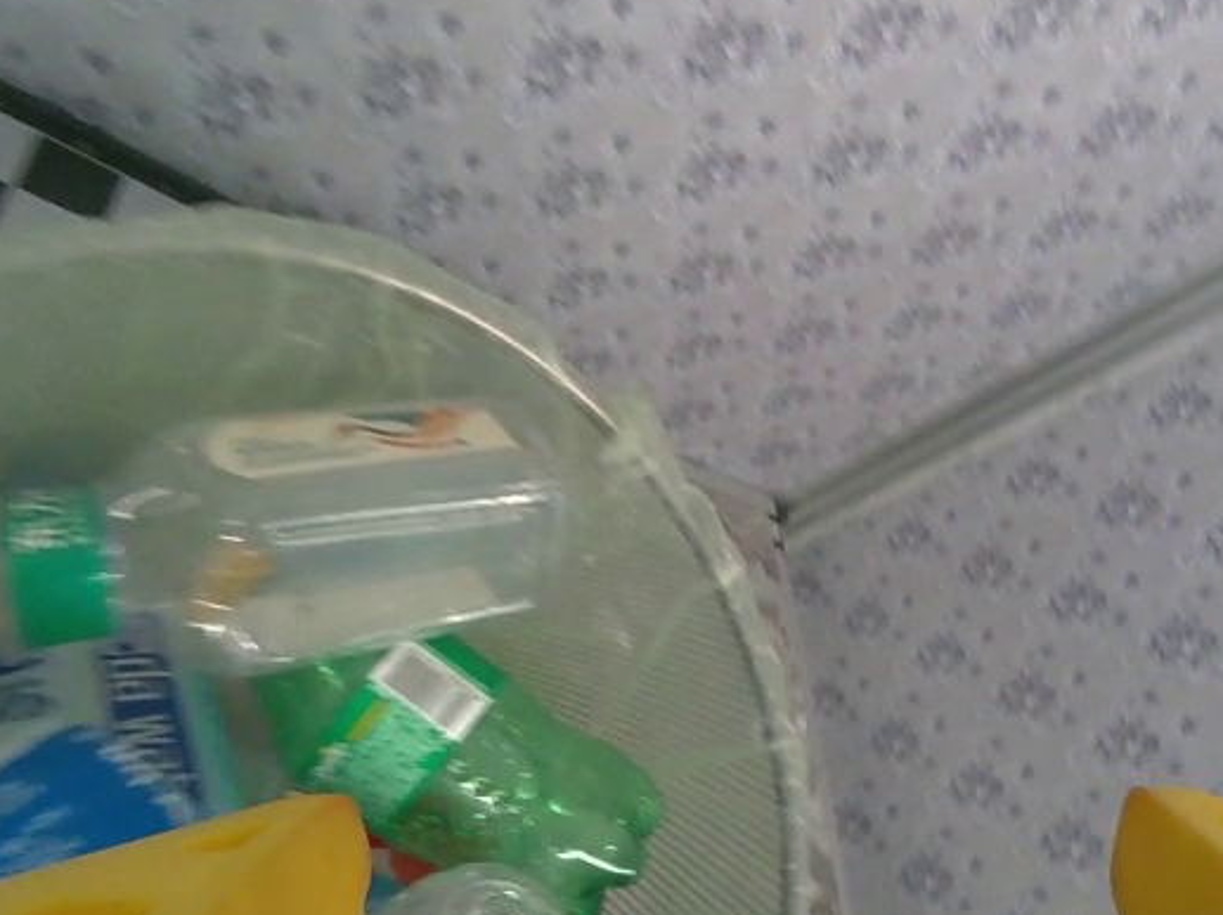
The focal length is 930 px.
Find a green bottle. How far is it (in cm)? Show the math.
Location: (462, 771)
Edges: (400, 850), (510, 679)
Apparent size = √((510 − 400)² + (850 − 679)²) = 203 px
True size ≈ 5.7 cm
Depth = focal length × true size ÷ apparent size = 930 × 5.7 ÷ 203 = 26.1 cm
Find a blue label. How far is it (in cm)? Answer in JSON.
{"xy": [79, 795], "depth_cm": 20.4}
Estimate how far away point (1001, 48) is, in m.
0.525
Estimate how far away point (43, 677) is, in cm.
21.6
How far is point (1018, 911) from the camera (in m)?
0.709
